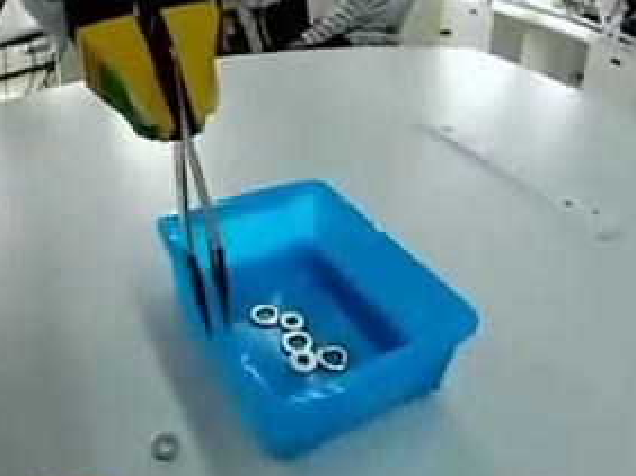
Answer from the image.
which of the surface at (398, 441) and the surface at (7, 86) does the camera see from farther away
The surface at (7, 86)

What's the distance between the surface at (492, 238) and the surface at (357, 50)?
0.734 m

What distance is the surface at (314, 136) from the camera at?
0.553 m

